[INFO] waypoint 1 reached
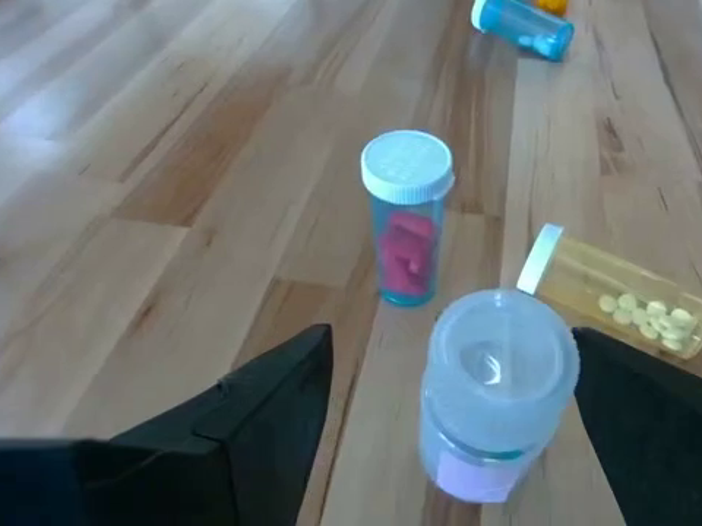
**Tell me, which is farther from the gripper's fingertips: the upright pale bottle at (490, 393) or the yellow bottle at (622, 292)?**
yellow bottle

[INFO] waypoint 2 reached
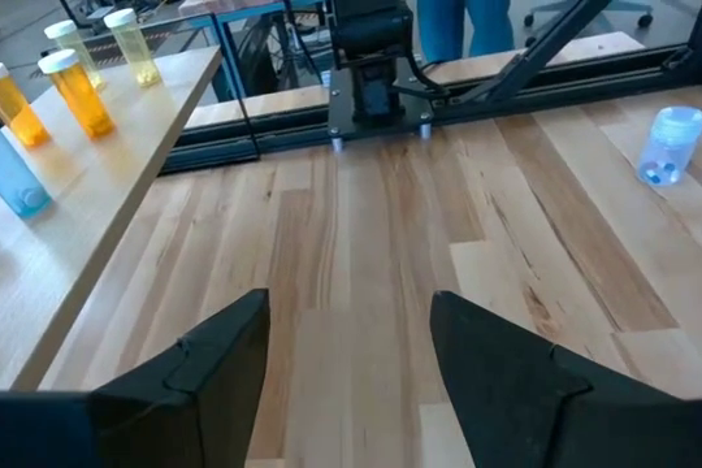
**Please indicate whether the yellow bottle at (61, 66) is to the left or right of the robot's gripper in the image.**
left

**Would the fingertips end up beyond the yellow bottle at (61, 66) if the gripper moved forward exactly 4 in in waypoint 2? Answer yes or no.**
no

